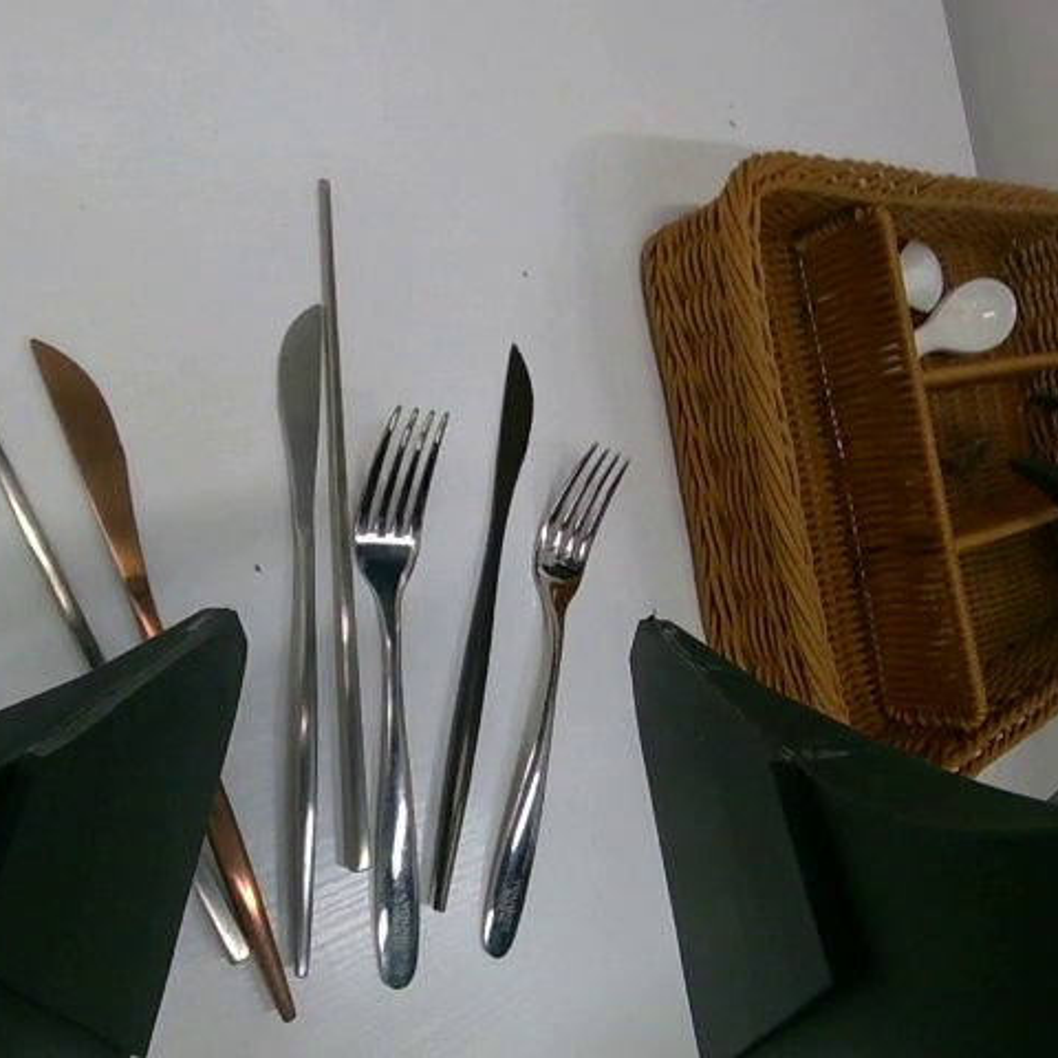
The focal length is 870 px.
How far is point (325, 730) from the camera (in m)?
0.281
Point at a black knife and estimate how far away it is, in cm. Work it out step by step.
Location: (499, 554)
Edge pixels: (437, 908), (524, 362)
Size in pixels = √((524 - 437)² + (908 - 362)²) = 553 px
Physical size ≈ 20.6 cm
Depth = focal length · physical size / size in pixels = 870 · 20.6 / 553 = 32.4 cm
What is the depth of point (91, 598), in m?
0.244
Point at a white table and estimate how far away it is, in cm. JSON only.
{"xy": [424, 91], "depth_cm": 33.2}
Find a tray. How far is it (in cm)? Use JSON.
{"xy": [708, 441], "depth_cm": 37.6}
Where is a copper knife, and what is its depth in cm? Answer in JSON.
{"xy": [93, 452], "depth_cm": 24.7}
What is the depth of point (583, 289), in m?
0.372
